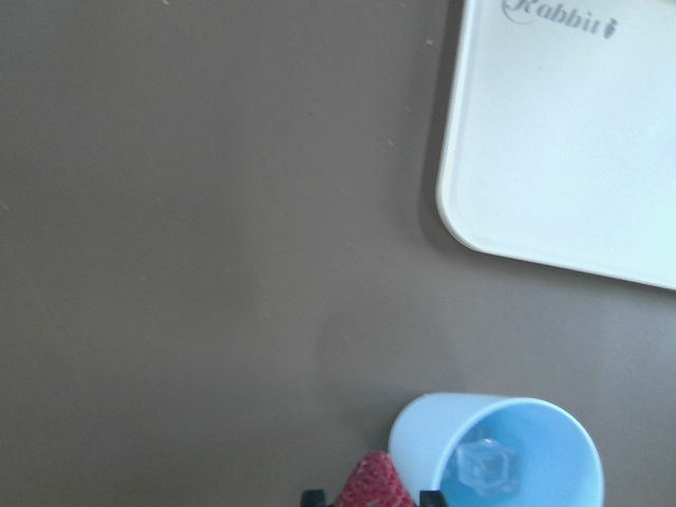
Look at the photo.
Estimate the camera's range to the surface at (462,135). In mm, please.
297 millimetres.
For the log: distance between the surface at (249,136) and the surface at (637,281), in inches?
10.0 inches.
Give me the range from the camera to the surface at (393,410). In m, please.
0.270 metres.
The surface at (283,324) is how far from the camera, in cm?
26.2 centimetres.
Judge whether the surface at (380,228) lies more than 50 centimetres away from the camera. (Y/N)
N.
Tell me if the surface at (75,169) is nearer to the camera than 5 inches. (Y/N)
N.
